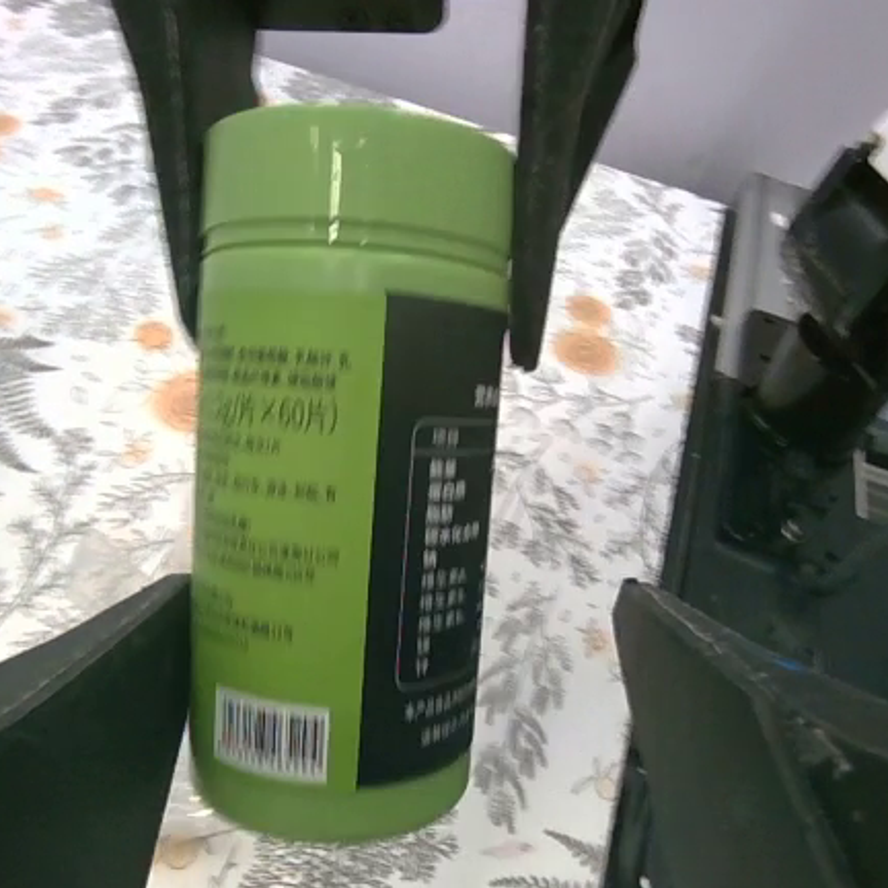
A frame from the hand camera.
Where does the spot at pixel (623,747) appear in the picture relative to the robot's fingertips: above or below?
below
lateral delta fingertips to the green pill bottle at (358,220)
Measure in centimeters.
left: 0.7
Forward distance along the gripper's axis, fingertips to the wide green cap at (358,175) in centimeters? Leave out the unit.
1.9
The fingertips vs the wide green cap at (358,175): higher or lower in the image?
lower
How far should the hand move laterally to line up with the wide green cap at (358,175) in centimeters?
left: 0.7
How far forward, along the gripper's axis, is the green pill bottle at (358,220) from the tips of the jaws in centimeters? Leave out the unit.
1.5
